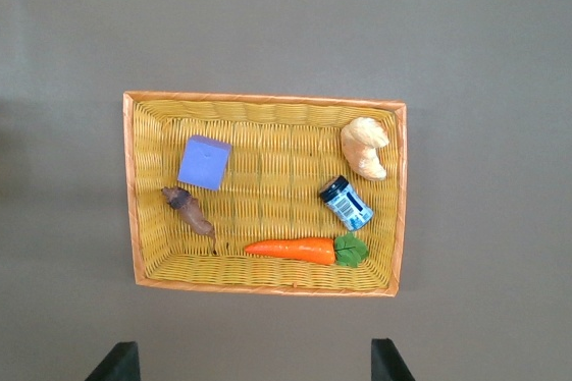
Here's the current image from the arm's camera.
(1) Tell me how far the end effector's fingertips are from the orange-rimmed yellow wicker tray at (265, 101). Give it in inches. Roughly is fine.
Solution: About 16 in.
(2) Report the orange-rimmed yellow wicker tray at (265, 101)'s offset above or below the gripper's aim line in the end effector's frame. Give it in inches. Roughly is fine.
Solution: Up by 6 in.
